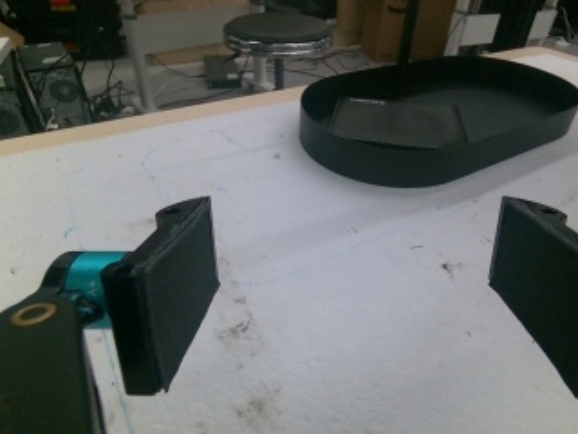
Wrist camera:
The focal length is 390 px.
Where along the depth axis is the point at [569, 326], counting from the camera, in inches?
2.9 in

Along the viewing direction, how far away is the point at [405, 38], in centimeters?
37.2 cm

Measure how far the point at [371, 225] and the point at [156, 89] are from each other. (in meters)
2.044 m

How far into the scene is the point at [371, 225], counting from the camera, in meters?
0.245 m

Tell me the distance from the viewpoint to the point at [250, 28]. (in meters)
1.086 m

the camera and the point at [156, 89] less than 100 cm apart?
no

